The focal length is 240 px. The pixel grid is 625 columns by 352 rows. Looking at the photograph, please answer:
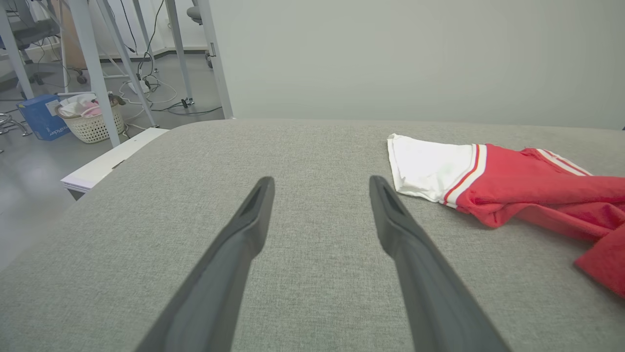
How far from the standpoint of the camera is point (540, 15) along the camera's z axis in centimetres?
48.7

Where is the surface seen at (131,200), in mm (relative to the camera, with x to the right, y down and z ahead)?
(-216, 39, 279)

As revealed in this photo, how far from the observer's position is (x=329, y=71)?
62.3cm

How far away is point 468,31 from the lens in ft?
1.724

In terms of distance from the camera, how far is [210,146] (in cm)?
36.9

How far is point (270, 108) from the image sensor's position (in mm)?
710

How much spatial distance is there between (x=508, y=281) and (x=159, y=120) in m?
1.595

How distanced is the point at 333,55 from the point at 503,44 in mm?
396

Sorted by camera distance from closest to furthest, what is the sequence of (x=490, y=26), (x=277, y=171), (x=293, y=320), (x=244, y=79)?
(x=293, y=320), (x=277, y=171), (x=490, y=26), (x=244, y=79)

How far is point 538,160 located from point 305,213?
0.315 meters

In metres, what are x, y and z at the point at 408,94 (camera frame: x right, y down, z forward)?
(0.260, -0.197, 0.629)

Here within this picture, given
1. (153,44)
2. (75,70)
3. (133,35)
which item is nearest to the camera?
(75,70)

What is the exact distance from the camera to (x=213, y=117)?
4.516ft

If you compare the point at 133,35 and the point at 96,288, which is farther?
the point at 133,35

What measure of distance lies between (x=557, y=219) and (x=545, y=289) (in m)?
0.062

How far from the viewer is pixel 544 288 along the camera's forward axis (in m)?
0.179

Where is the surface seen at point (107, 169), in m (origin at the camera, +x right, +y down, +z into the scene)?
(-0.582, 0.004, 0.662)

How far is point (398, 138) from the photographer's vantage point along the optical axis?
1.137 ft

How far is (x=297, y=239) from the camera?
8.76 inches

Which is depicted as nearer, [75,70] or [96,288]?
[96,288]

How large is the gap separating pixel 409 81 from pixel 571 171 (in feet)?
1.339

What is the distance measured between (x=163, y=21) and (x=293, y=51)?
2753 mm

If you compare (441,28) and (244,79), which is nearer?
(441,28)
